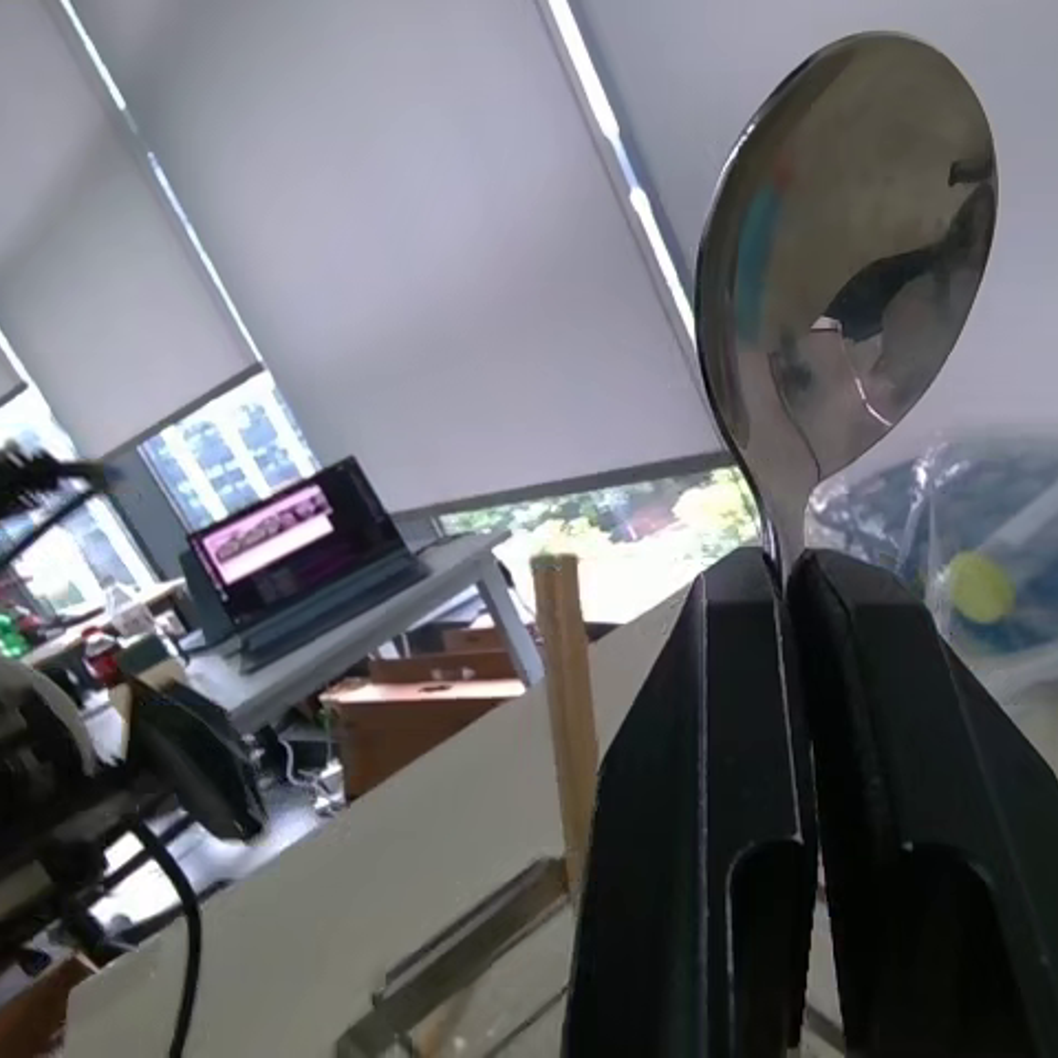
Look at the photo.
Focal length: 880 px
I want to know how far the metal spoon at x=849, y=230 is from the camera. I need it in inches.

4.1 inches

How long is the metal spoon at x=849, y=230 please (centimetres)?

5.4 centimetres

